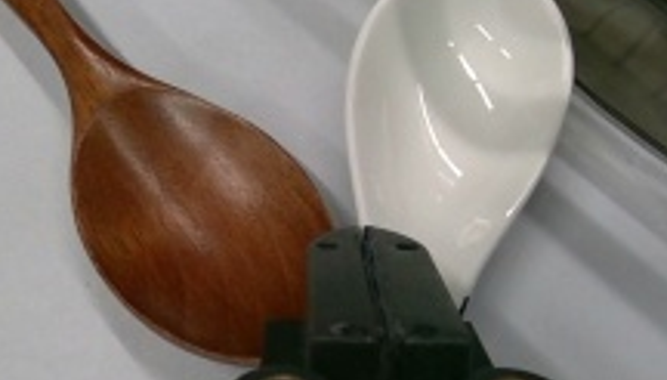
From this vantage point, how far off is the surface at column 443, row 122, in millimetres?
Estimated at 137 mm.
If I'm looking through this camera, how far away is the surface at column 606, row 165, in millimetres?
142 mm from the camera.
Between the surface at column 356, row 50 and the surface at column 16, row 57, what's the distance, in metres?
It's about 0.080 m.
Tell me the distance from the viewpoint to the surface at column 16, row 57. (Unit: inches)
6.1 in or so.
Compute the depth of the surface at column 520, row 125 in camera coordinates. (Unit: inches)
5.2 in, roughly.
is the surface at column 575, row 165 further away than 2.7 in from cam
yes
